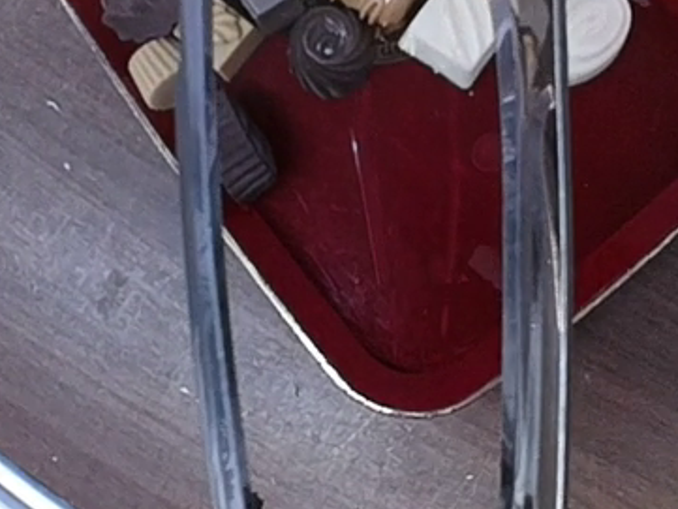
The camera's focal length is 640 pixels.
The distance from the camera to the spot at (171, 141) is 18.8 centimetres.
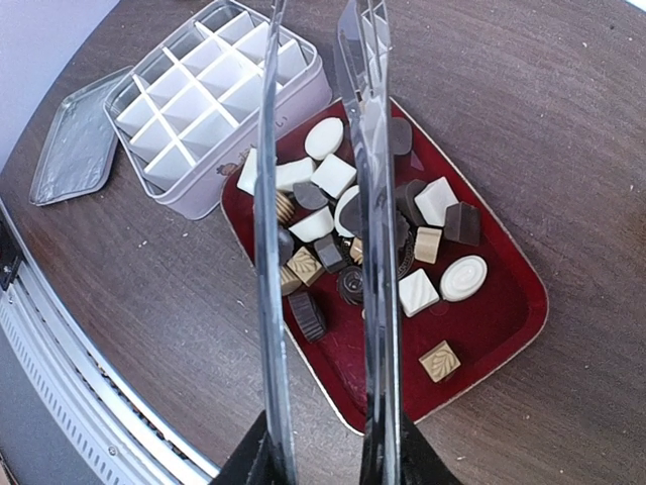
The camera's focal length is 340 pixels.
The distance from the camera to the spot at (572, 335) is 20.7 centimetres.
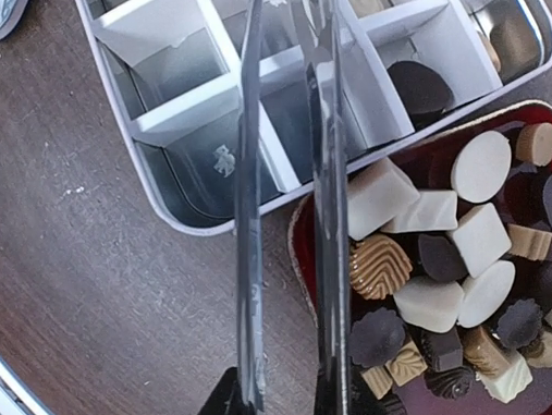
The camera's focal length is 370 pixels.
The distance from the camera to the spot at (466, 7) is 14.5 centimetres.
